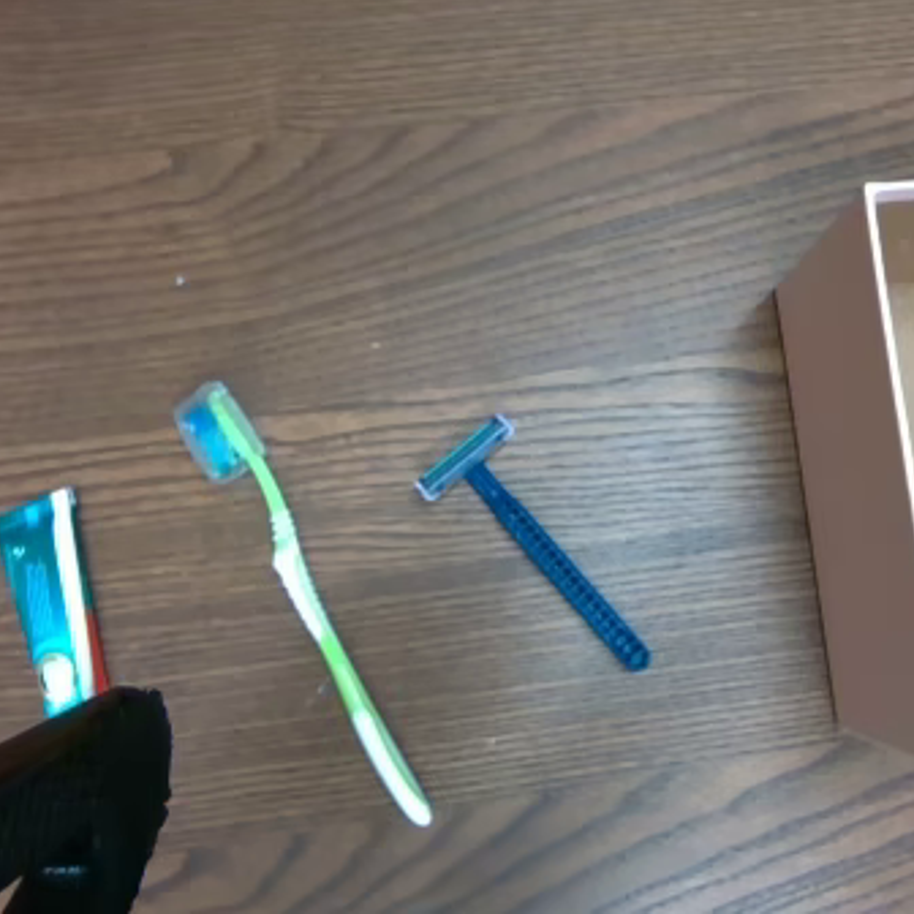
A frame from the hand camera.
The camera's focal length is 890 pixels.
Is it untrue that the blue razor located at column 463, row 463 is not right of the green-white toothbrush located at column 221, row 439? Yes
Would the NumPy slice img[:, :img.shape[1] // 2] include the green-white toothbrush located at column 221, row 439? Yes
